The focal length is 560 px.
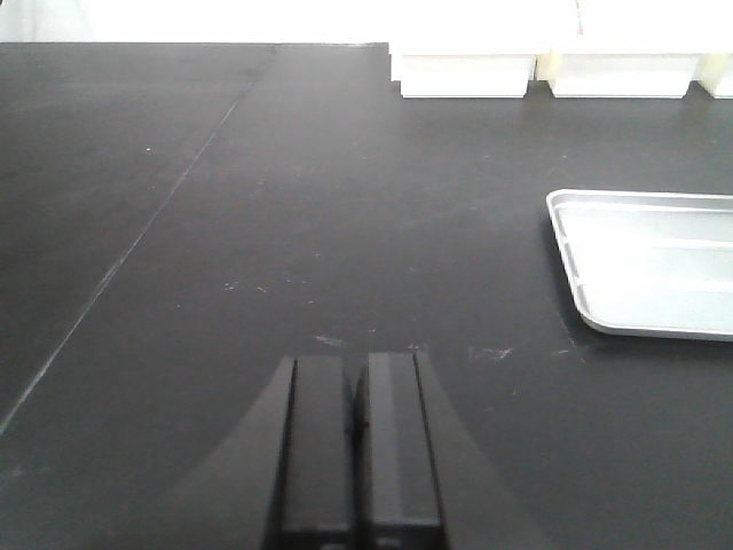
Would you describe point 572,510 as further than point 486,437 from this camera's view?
No

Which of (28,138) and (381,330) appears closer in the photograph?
(381,330)

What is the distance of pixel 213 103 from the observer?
639 mm

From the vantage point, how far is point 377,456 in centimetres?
8.2

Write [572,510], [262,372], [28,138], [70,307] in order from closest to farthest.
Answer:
1. [572,510]
2. [262,372]
3. [70,307]
4. [28,138]

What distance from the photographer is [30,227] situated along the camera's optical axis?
42.8cm

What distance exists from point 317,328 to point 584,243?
19.2 centimetres

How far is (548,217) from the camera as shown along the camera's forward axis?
418mm

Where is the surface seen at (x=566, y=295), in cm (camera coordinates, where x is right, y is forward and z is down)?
(12.9, 34.6, 2.7)

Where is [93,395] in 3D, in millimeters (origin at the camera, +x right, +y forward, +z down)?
(-135, 293, 75)

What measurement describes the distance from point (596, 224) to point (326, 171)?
22.0 cm

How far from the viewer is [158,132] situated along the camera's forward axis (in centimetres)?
57.3

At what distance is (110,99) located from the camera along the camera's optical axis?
0.659 m

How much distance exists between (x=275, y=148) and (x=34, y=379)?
0.299 meters

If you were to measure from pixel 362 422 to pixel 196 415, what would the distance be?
214mm

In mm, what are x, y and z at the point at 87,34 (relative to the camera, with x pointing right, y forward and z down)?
(-410, 868, -332)

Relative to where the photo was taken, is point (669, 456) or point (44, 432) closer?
point (669, 456)

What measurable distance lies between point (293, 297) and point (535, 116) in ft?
1.157

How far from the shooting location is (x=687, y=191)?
0.439 meters

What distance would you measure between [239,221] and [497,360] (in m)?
0.221

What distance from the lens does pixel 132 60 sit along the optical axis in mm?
780

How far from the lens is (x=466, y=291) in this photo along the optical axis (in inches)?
13.82

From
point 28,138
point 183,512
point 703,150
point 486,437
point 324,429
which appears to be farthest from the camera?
point 28,138
